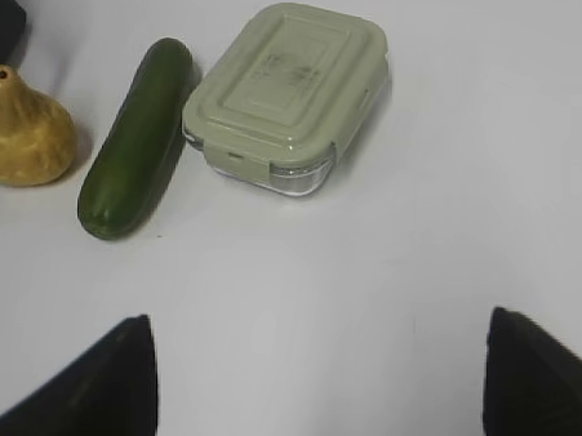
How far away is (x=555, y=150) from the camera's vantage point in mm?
439

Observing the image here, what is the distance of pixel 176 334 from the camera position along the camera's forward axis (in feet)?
1.251

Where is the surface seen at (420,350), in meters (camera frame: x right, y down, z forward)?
(0.075, 0.076, 0.361)

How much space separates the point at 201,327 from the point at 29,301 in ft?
0.366

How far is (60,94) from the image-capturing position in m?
0.513

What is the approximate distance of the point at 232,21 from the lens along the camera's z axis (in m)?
0.551

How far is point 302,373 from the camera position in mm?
360

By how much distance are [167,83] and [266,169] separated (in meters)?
0.121

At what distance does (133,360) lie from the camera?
106 millimetres

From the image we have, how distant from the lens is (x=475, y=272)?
38.7 cm

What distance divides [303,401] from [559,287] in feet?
0.554

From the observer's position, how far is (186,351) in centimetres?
37.4

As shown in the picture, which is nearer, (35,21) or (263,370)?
(263,370)

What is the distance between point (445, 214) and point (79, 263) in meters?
0.241

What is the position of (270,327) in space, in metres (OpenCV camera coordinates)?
(-0.012, 0.065, 0.378)

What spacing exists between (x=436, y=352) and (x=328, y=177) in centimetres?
14.6

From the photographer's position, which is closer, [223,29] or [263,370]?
[263,370]

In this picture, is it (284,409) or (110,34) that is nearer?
(284,409)

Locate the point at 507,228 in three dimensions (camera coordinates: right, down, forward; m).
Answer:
(0.141, 0.007, 0.404)

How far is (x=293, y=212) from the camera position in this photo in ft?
1.400

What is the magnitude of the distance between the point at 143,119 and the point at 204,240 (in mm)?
92
